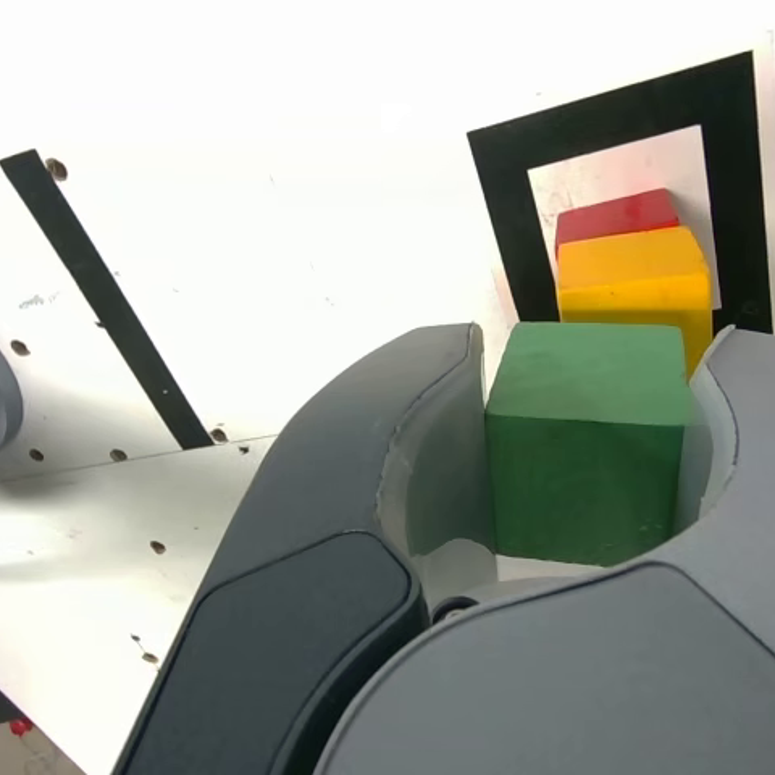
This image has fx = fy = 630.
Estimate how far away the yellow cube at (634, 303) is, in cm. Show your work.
True span ~ 3.8 cm
Edge pixels: (560, 307), (710, 299)
Apparent span = sqrt((710 - 560)**2 + (307 - 299)**2) = 150 px
Distance from the camera = focal length * true span / apparent span = 630 * 3.8 / 150 = 16.0 cm
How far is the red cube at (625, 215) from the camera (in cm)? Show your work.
True span ~ 4.0 cm
Edge pixels: (557, 228), (674, 206)
Apparent span = sqrt((674 - 557)**2 + (228 - 206)**2) = 119 px
Distance from the camera = focal length * true span / apparent span = 630 * 4.0 / 119 = 21.2 cm
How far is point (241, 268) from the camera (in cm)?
26.8
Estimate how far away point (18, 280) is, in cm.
28.6
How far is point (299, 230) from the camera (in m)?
0.255
